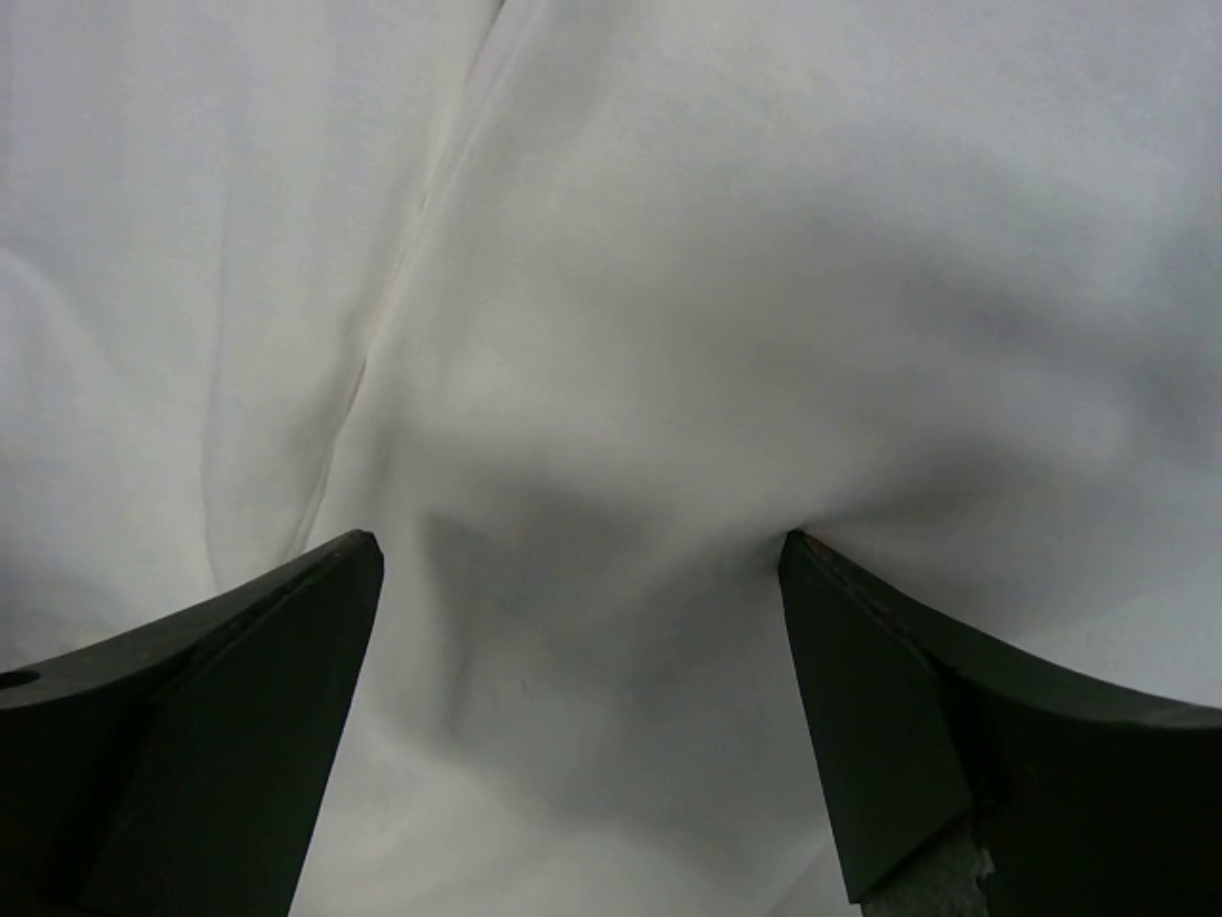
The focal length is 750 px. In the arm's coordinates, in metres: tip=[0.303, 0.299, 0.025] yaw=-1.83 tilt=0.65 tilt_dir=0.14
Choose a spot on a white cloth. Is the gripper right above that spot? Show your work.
White cloth: at (631, 287)
Going straight down, the gripper lands at: (598, 532)
Gap right in the picture ≈ 0.007 m
Gap up in the picture ≈ 0.051 m
Picture right, in the arm's axes = (cos(yaw), sin(yaw)) = (cos(-1.83), sin(-1.83)) = (-0.256, -0.967)
Picture up, in the arm's axes = (-sin(yaw), cos(yaw)) = (0.967, -0.256)
Move = gap right * picture right + gap up * picture up = 0.007 * (-0.256, -0.967) + 0.051 * (0.967, -0.256) = (0.048, -0.020) m
New position = tip + move = (0.303, 0.299) + (0.048, -0.020) = (0.351, 0.279) m
Distance to move = sqrt(0.048^2 + (-0.020)^2) = 0.052 m
Lined up (within 0.02 m)? 0.052 >= 0.02, so no
